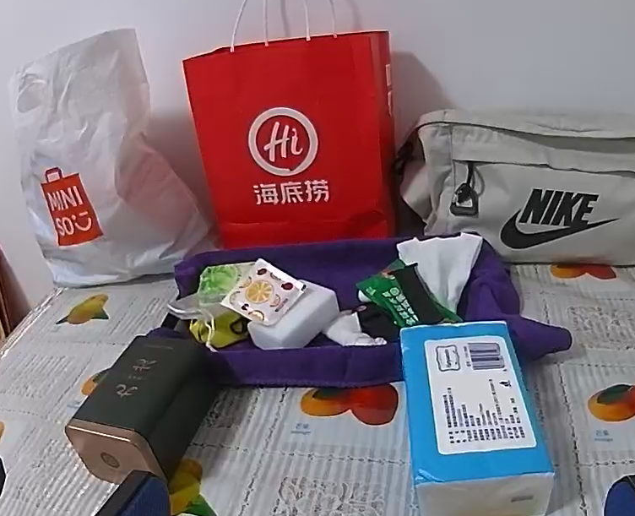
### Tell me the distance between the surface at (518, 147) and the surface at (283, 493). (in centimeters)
Roughly 44.9 centimeters in a straight line.

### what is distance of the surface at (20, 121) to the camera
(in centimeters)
Around 57.6 centimeters.

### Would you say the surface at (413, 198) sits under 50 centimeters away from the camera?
no

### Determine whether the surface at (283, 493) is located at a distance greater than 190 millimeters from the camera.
yes

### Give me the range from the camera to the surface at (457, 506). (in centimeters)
It's roughly 29.5 centimeters from the lens.

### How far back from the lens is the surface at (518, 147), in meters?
The depth is 0.562 meters.

